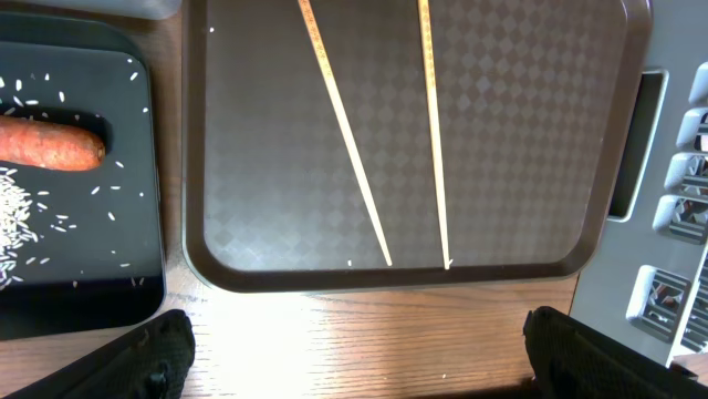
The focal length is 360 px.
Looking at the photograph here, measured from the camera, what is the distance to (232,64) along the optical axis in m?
0.252

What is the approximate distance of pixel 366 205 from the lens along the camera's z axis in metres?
0.307

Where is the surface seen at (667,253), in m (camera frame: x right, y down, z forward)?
(0.287, 0.049, 0.329)

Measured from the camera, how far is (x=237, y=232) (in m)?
0.280

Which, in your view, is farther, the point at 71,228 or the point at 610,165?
the point at 610,165

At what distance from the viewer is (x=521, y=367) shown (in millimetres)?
411

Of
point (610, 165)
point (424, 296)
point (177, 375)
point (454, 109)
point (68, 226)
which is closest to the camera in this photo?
point (177, 375)

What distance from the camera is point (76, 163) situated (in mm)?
214

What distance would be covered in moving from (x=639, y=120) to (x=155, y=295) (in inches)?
18.51

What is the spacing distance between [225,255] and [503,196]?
260mm

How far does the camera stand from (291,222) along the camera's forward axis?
291 mm

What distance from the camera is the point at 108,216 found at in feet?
0.813

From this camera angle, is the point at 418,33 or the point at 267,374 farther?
the point at 267,374

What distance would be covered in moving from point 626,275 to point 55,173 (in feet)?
1.626

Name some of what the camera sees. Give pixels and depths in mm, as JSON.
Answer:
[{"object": "brown tray", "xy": [520, 133], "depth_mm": 339}]

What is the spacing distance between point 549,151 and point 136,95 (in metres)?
0.357

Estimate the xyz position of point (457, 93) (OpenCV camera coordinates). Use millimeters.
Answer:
(87, -92, 310)

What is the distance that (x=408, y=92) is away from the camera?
0.973 feet
